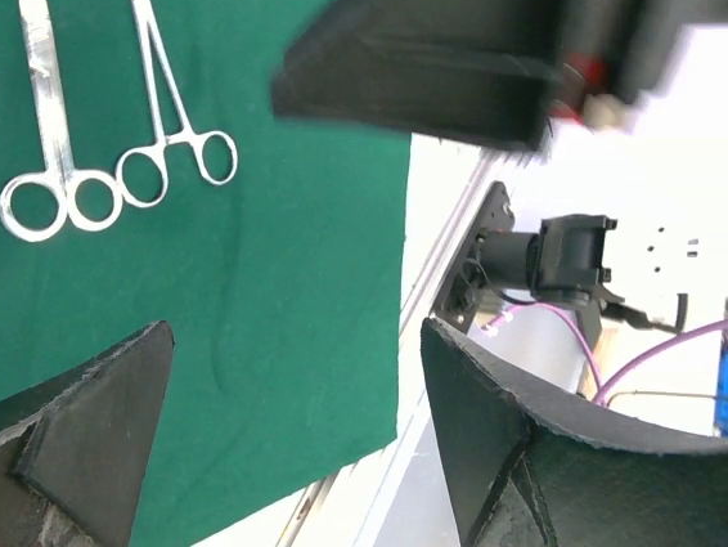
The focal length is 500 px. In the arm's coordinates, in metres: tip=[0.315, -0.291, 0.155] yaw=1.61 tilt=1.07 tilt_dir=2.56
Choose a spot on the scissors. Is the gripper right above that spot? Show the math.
Scissors: pixel (61, 176)
Going straight down, the gripper lands at: (95, 283)
Gap right in the image: about -0.015 m
Gap up in the image: about 0.050 m
Image right, in the arm's axes = (cos(yaw), sin(yaw)) = (cos(1.61), sin(1.61)) = (-0.039, 0.999)
Image up, in the arm's axes = (-sin(yaw), cos(yaw)) = (-0.999, -0.039)
Move = gap right * image right + gap up * image up = -0.015 * (-0.039, 0.999) + 0.050 * (-0.999, -0.039) = (-0.049, -0.017) m
Target = tip + move = (0.315, -0.291) + (-0.049, -0.017) = (0.266, -0.308) m
Length of the move = sqrt((-0.049)^2 + (-0.017)^2) = 0.052 m
Lined up (within 0.02 m)? 0.052 >= 0.02, so no
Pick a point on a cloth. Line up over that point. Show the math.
Cloth: pixel (269, 269)
Going straight down, the gripper lands at: (95, 283)
Gap right in the image: about 0.114 m
Gap up in the image: about -0.002 m
Image right, in the arm's axes = (cos(yaw), sin(yaw)) = (cos(1.61), sin(1.61)) = (-0.039, 0.999)
Image up, in the arm's axes = (-sin(yaw), cos(yaw)) = (-0.999, -0.039)
Move = gap right * image right + gap up * image up = 0.114 * (-0.039, 0.999) + (-0.002) * (-0.999, -0.039) = (-0.002, 0.114) m
Target = tip + move = (0.315, -0.291) + (-0.002, 0.114) = (0.313, -0.177) m
Length of the move = sqrt((-0.002)^2 + 0.114^2) = 0.114 m
Lined up to begin with (within 0.02 m)? 0.114 >= 0.02, so no
